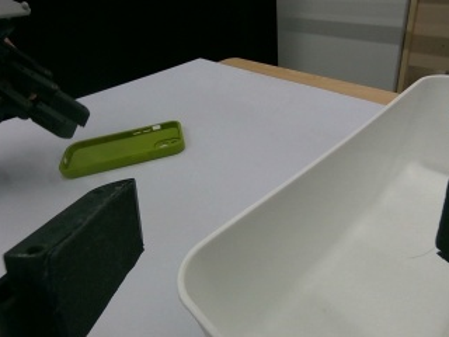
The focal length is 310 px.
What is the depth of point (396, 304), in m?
0.20
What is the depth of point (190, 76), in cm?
63.7
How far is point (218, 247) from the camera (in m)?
0.14
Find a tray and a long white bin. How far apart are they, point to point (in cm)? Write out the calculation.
Tray: pixel (103, 153), depth ~ 39.9 cm
Long white bin: pixel (322, 266), depth ~ 22.5 cm
Offset across the image ~ 26.8 cm
Depth offset = 39.9 - 22.5 = 17.4 cm
Straight-line distance = sqrt(offset across the image**2 + depth offset**2) = sqrt(26.8**2 + 17.4**2) = 32.0 cm
